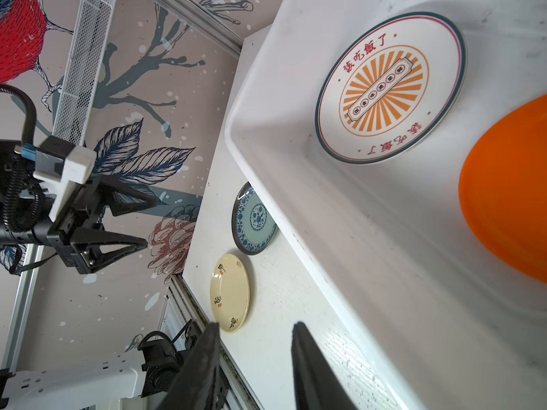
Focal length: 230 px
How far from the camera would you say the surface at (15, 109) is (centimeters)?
Maybe 45.2 cm.
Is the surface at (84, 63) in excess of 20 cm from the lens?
yes
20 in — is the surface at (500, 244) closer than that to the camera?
yes
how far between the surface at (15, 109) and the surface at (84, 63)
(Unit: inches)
I'd say 6.9 in.
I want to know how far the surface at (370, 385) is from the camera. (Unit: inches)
Approximately 11.5 in.
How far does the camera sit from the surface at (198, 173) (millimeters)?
I'd estimate 740 mm.
